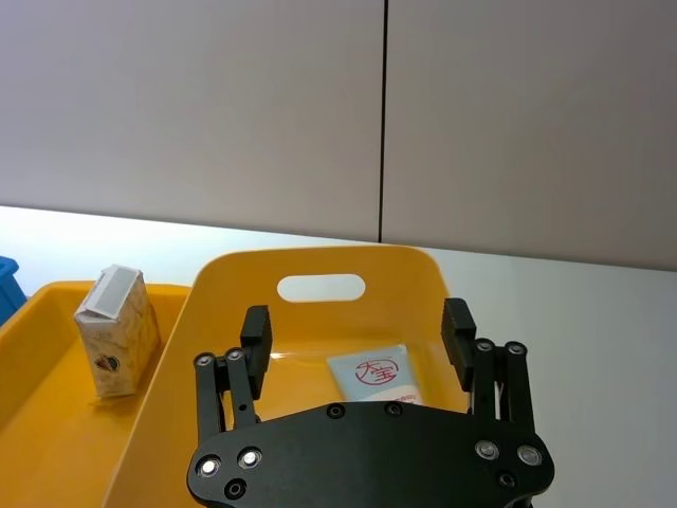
How far off is the spot at (591,233) from whoever took this picture? (Unit: cm)
Answer:
44.5 cm
Estimate depth: the spot at (622,417). (Unit: cm)
Answer:
32.9 cm
For this image, is the camera closer to the spot at (134,232) or not, when compared with the spot at (618,316)?
Answer:
no
